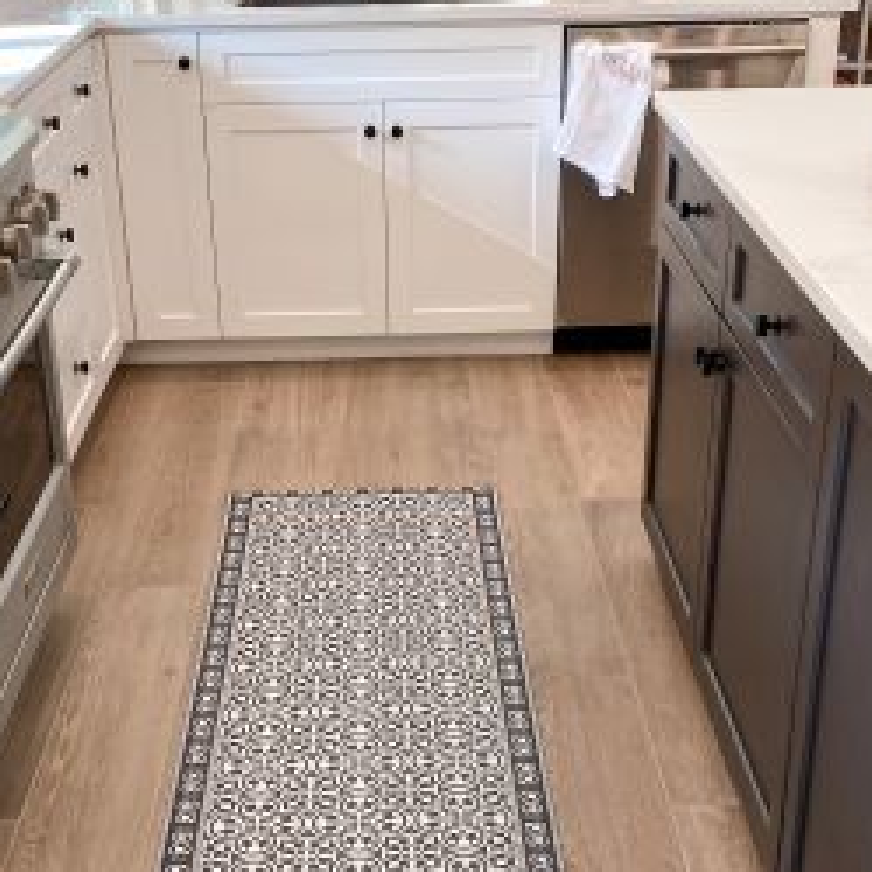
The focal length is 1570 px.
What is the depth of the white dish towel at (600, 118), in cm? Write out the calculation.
Edge pixels: (625, 41), (601, 197)
Real span ≈ 38.0 cm
Span in the image = √((625 − 601)² + (197 − 41)²) = 158 px
Distance = focal length × real span / span in the image = 1570 × 38.0 / 158 = 377.6 cm
